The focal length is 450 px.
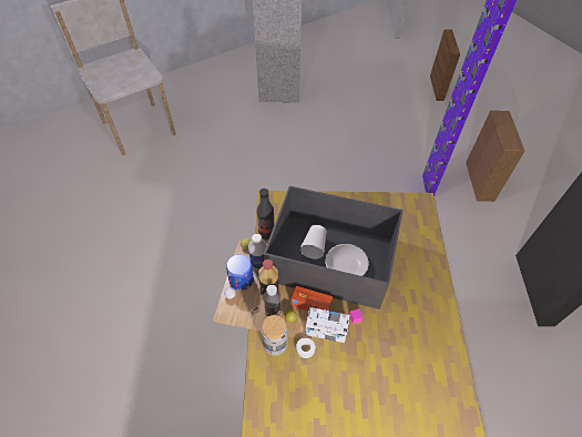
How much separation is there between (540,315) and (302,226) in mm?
1552

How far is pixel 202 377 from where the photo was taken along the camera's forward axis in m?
2.199

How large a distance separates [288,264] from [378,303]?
0.324m

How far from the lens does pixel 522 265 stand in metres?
2.577

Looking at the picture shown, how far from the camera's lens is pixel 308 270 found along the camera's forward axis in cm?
140.1

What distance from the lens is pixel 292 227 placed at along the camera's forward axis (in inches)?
65.94

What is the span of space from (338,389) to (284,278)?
398 millimetres

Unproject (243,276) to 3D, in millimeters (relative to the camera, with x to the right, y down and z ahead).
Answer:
(-155, 191, 1445)

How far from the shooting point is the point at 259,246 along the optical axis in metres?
1.466

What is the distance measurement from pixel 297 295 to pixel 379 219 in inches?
15.92

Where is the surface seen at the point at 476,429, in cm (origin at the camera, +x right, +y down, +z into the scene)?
(53.5, 60.9, 123.8)

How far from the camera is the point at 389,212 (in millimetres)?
1534

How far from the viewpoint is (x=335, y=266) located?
5.139 feet

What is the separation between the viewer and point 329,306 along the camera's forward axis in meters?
1.432

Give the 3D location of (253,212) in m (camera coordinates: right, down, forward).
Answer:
(-0.239, -0.036, 2.858)

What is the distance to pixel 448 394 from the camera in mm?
1300

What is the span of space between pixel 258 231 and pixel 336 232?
0.289m
